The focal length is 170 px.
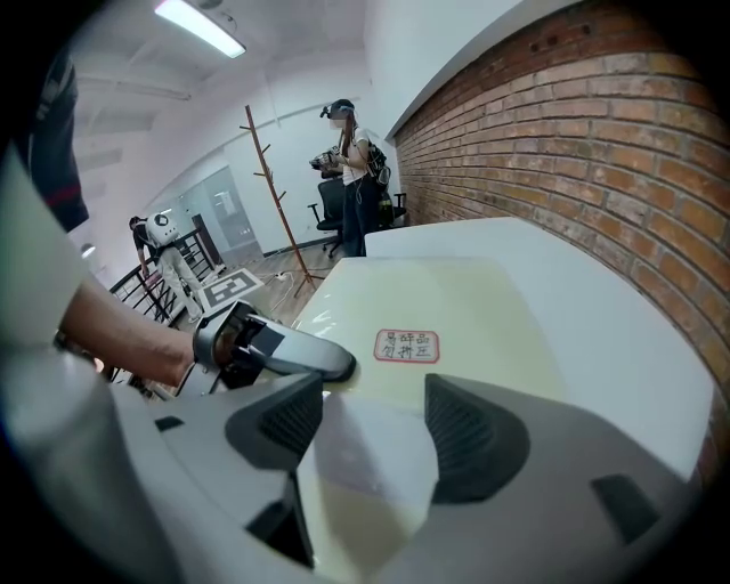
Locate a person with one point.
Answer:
[348,149]

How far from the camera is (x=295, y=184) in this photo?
2365 mm

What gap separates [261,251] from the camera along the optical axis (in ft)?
9.626

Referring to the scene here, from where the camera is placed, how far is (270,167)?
215.5 cm

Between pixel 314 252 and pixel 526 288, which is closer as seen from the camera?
pixel 526 288

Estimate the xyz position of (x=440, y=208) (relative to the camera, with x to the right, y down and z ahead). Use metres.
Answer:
(0.553, -0.644, 1.228)

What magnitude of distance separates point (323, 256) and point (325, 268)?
43.2 cm

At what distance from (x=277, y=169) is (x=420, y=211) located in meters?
2.322

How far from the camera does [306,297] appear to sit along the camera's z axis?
63.41 inches

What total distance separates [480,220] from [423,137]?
1.192 m

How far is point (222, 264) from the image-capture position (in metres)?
3.052

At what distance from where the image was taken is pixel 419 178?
151.8 centimetres

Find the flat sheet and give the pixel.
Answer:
(444, 290)

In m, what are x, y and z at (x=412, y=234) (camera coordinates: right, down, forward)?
(0.126, -0.168, 0.501)

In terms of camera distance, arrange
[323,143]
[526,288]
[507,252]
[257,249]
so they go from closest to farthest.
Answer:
[526,288], [507,252], [323,143], [257,249]

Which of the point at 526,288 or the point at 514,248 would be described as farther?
the point at 514,248

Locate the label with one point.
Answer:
(405, 345)

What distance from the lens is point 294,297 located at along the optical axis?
1.648 meters

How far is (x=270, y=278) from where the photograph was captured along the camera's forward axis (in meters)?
2.117

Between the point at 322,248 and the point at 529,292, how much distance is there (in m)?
2.804
